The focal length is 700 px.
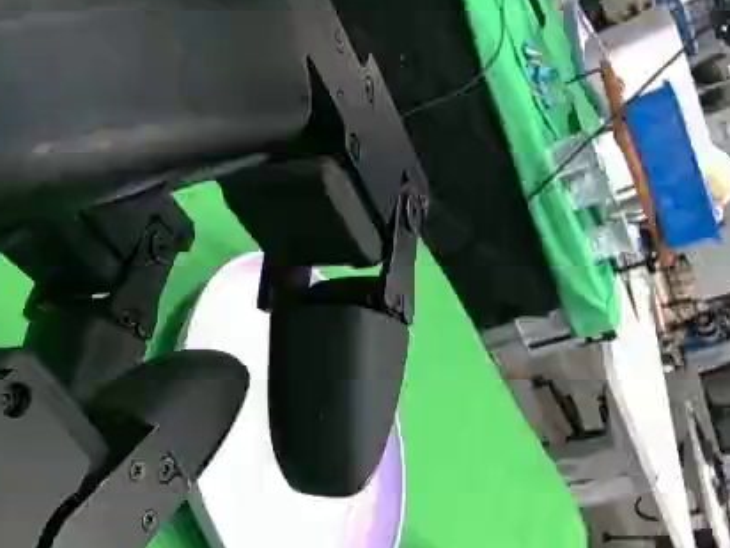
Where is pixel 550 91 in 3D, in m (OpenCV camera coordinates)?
(0.268, -0.266, 1.055)

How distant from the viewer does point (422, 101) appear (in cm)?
92.9

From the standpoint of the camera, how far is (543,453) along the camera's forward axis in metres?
0.837

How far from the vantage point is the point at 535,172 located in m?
0.950

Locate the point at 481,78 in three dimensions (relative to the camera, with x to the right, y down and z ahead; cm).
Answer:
(14.3, -24.2, 89.5)

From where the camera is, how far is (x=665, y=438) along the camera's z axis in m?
1.375

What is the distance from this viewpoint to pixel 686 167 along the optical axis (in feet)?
3.263

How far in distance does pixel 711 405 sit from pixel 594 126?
6.003 feet

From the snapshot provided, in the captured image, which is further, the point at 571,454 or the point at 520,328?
the point at 571,454

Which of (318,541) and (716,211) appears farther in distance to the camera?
(716,211)

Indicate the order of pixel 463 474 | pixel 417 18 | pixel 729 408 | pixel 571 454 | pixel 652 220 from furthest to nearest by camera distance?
pixel 729 408, pixel 571 454, pixel 652 220, pixel 417 18, pixel 463 474

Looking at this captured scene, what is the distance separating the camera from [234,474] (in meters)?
0.333

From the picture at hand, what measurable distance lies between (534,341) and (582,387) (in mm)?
2102

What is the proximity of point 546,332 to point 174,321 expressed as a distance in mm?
836

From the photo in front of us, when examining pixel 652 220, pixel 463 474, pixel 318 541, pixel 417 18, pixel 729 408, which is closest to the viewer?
pixel 318 541

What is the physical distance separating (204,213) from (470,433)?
36.1cm

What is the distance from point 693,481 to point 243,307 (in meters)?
1.955

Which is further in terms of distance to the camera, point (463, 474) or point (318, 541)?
point (463, 474)

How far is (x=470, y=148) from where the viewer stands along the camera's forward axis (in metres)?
0.949

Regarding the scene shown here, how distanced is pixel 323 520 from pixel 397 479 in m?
0.064

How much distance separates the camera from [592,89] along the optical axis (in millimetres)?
1479

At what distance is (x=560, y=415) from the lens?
309.9 centimetres

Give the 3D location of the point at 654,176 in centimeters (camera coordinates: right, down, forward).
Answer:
(40.3, -13.5, 100.9)
